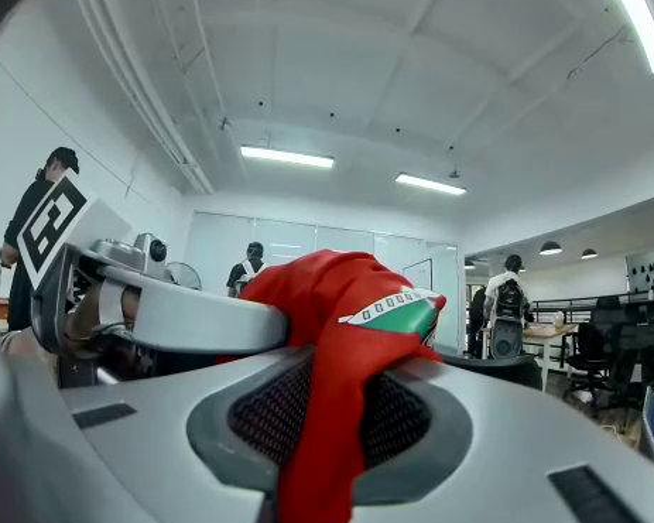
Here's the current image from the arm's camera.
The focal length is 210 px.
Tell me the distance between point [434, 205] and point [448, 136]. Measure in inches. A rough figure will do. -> 67 inches.
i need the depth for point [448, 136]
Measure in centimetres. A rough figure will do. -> 293 centimetres.
